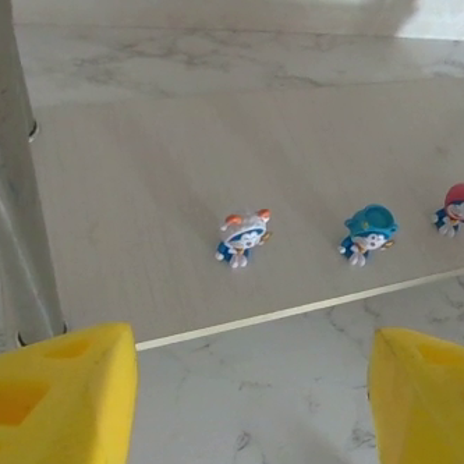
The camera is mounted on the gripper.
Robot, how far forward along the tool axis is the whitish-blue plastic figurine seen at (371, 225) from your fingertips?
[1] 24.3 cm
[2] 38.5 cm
1
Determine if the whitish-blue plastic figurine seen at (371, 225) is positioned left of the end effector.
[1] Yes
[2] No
2
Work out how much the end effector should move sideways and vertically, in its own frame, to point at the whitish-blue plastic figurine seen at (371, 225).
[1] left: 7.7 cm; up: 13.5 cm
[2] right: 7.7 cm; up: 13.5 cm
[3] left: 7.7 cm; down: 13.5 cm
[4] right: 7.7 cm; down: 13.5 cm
4
